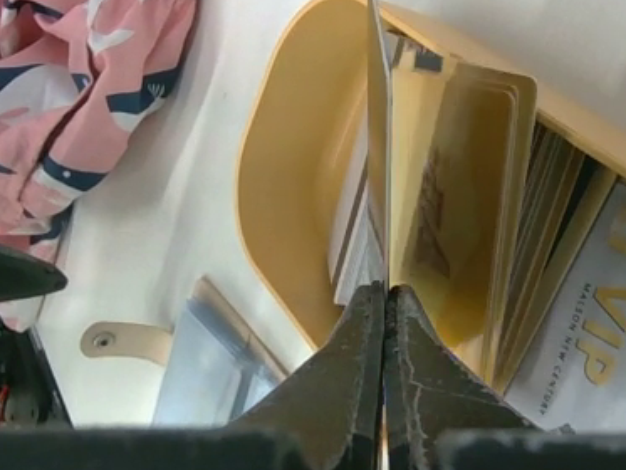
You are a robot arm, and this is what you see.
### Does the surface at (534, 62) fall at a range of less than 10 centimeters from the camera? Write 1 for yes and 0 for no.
0

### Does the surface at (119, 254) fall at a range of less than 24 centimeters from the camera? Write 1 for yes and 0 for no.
0

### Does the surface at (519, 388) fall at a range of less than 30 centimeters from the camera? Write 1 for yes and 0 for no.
1

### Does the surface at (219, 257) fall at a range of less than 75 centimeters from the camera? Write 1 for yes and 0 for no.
1

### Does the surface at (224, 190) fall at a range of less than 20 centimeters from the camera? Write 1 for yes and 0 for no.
0

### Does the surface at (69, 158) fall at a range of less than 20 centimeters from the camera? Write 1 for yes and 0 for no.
0

